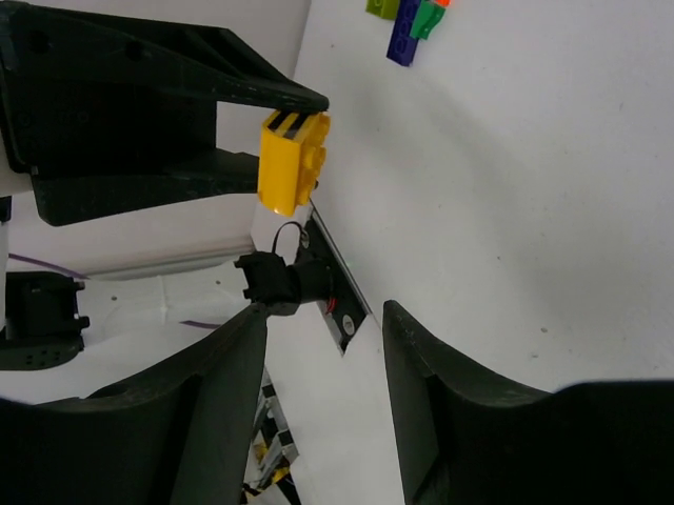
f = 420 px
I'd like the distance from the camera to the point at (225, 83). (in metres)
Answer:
Around 0.176 m.
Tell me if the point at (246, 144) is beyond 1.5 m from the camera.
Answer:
No.
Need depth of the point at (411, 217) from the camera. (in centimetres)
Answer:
It's 46.5 cm away.
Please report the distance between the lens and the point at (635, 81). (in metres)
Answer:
The point at (635, 81) sits about 0.254 m away.
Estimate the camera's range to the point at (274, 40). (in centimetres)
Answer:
The point at (274, 40) sits about 62.3 cm away.
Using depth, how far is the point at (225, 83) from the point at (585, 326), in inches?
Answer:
It's about 11.5 in.
